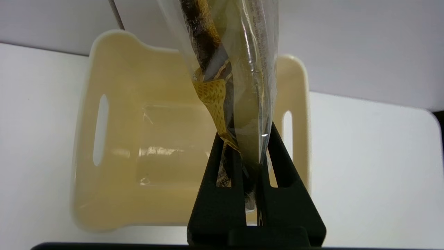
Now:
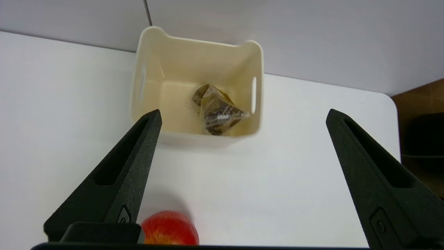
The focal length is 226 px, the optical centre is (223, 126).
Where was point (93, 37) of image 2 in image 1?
[32, 37]
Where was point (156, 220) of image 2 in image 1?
out of view
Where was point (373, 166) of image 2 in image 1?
on the gripper
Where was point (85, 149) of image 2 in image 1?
[25, 206]
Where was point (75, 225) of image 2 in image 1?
on the gripper
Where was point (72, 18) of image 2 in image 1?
out of view
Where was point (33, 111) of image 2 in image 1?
out of view
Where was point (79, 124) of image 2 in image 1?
[16, 168]
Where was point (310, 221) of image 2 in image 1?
out of view
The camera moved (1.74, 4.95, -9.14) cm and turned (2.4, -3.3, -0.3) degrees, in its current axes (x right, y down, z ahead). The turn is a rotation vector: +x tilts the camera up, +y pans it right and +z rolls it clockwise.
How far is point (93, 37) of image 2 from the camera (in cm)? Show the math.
In image 1: (32, 37)
Lens distortion: small
Without the rotation = (32, 37) rotated by (-2.4, 3.3, 0.3) degrees = (56, 51)
Parallax in x = 56 - 93 = -37 px
Pixels from centre = 56 - 223 = -167 px
Depth = (focal length × move right - pixels from centre × move ahead) / parallax = (226 × 1.74 - (-167) × (-9.14)) / (-37) = (393.24 - 1526.38) / (-37) = -1133.14 / (-37) = 30.6 cm
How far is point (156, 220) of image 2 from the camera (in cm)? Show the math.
In image 1: out of view, so can't triangulate
Estimated depth ≈ 23.7 cm
